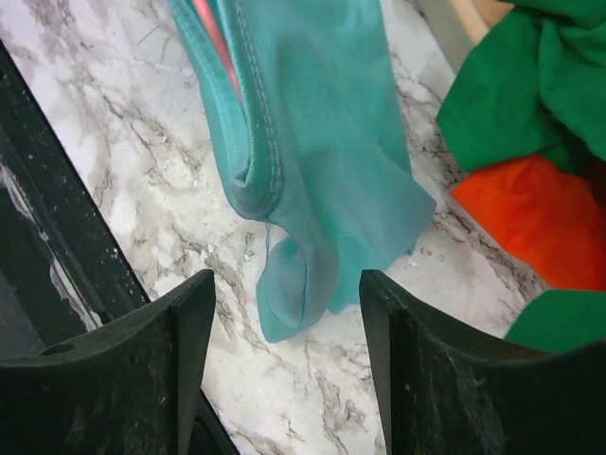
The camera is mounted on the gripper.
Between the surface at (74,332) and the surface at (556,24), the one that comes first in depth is the surface at (556,24).
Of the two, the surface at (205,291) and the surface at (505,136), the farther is the surface at (505,136).
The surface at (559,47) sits 28.7 centimetres from the camera.
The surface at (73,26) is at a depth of 37.9 centimetres.
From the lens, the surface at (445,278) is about 35.1 centimetres away.
